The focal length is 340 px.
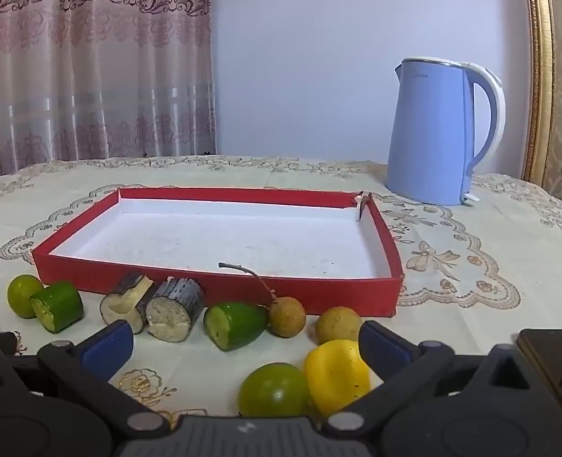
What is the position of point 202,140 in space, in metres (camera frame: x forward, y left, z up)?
(1.462, 0.343, 0.392)

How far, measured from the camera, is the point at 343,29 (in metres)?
1.08

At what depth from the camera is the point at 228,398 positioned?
173 millimetres

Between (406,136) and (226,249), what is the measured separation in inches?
13.92

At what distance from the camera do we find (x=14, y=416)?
43 mm

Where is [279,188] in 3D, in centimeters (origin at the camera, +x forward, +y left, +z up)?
(53.8, 0.3, 6.4)

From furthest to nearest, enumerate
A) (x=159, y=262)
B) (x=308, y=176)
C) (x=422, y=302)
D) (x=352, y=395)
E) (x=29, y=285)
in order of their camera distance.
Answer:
(x=308, y=176), (x=159, y=262), (x=422, y=302), (x=29, y=285), (x=352, y=395)

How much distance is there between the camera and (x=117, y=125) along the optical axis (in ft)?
3.50

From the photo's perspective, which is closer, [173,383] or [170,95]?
[173,383]

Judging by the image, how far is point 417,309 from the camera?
258mm

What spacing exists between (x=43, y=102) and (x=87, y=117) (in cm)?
19.0

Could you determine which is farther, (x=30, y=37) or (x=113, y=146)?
(x=113, y=146)

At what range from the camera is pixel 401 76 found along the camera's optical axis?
0.51 m

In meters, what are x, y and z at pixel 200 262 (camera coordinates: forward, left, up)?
(0.314, 0.075, -0.031)

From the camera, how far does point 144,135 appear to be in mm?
1211

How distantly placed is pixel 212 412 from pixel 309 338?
3.49 inches

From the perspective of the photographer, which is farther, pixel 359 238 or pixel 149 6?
pixel 149 6

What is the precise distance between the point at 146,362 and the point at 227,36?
4.637ft

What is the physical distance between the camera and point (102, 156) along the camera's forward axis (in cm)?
104.9

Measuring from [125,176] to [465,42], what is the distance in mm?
1050

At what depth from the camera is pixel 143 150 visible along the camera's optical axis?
122.4 centimetres

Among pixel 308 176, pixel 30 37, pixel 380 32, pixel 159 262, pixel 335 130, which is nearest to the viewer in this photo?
pixel 159 262
